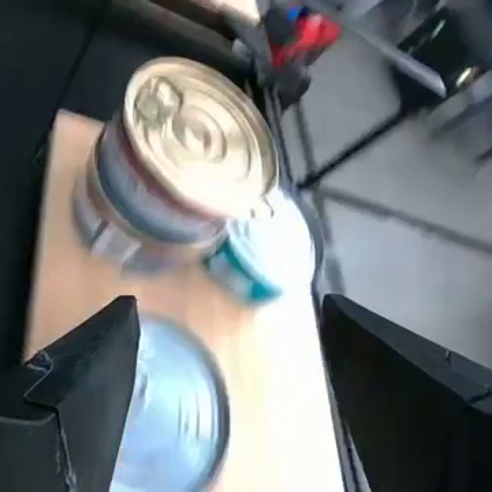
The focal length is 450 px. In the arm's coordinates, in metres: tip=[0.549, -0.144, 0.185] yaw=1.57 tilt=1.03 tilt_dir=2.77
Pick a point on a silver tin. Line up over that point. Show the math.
Silver tin: pixel (171, 409)
Where the gripper would land: (47, 428)
Offset right in the picture ≈ 0.035 m
Offset up in the picture ≈ 0.000 m
Picture right, in the arm's axes = (cos(yaw), sin(yaw)) = (cos(1.57), sin(1.57)) = (0.001, 1.000)
Picture up, in the arm's axes = (-sin(yaw), cos(yaw)) = (-1.000, 0.001)
Move = offset right × picture right + offset up × picture up = 0.035 × (0.001, 1.000) + 0.000 × (-1.000, 0.001) = (0.000, 0.035) m
Goal = tip + move = (0.549, -0.144) + (0.000, 0.035) = (0.549, -0.109) m
Length of the move = √(0.000² + 0.035²) = 0.035 m
Lined up already (within 0.02 m)? 0.035 ≥ 0.02, so no
